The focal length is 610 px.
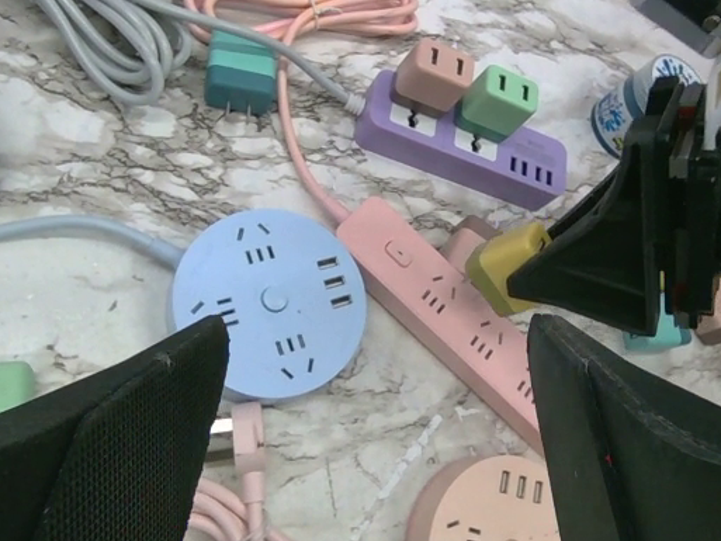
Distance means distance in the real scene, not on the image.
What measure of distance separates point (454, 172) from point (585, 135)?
15.5 cm

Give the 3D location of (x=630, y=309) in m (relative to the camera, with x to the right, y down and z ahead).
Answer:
(0.129, 0.019, 0.282)

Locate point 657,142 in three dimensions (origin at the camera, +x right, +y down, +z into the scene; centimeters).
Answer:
(11.5, -4.9, 22.5)

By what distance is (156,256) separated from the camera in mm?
343

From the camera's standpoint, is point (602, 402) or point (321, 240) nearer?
point (602, 402)

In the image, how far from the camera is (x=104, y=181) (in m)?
0.358

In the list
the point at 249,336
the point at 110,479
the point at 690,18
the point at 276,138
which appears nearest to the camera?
the point at 110,479

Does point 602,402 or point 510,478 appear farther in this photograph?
point 510,478

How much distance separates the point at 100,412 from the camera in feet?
0.293

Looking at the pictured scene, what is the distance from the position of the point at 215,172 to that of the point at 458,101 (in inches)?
6.84

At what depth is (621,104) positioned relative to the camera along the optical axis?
0.483 meters

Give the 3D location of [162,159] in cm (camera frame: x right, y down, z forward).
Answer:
(-11.8, -6.7, 37.4)

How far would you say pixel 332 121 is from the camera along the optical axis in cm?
42.4

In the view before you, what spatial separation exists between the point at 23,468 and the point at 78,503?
0.015 meters

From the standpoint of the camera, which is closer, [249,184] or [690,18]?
[690,18]

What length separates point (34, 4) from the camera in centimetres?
37.5

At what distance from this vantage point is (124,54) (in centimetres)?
36.4

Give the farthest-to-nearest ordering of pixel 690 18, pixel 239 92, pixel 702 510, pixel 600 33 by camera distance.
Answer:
pixel 600 33 → pixel 239 92 → pixel 690 18 → pixel 702 510

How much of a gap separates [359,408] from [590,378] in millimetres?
278

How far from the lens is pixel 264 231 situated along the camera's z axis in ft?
1.153

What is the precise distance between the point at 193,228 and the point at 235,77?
0.316 ft

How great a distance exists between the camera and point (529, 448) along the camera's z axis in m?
0.400

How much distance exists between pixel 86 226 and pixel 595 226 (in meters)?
0.261
